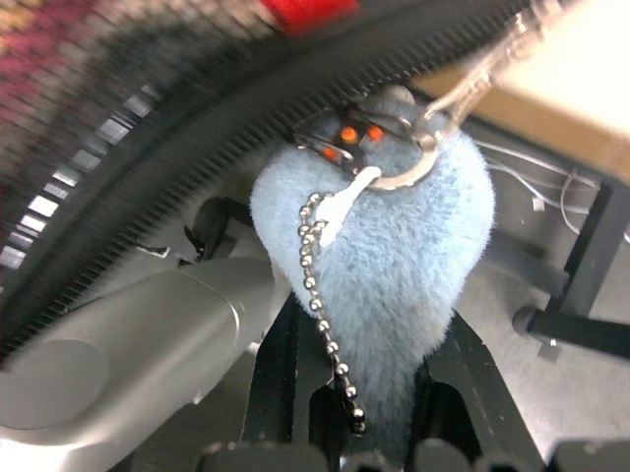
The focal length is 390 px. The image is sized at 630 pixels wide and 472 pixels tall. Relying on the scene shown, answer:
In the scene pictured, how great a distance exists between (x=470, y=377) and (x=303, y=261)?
0.033 meters

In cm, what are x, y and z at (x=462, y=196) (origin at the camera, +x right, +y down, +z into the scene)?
(2.7, -0.7, 6.8)

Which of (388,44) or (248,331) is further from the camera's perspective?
(248,331)

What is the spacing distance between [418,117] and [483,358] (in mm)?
44

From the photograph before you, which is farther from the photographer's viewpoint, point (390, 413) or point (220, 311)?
point (220, 311)

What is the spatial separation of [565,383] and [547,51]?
2.742ft

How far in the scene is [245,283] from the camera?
335mm

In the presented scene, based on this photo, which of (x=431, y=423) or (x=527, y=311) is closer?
(x=431, y=423)

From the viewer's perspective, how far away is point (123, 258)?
0.076 meters

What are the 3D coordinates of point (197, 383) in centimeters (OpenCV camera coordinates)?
(-8.0, 10.5, 27.4)

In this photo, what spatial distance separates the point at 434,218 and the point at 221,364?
0.887ft

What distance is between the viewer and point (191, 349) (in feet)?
0.862

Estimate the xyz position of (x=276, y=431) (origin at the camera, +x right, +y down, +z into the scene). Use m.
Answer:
(-0.005, 0.029, 0.057)

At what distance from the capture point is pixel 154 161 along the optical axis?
6.9cm

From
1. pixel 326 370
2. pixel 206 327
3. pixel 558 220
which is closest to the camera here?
pixel 326 370

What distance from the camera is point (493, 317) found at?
2.431 ft

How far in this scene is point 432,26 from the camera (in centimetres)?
6.5

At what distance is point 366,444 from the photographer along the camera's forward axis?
0.209 ft

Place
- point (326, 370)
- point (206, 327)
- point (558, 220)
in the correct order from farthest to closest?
point (558, 220) > point (206, 327) > point (326, 370)

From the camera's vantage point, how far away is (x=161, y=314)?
0.864 ft

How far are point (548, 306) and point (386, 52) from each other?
759 mm

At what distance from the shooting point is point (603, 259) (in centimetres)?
63.5

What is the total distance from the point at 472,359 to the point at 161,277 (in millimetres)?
275
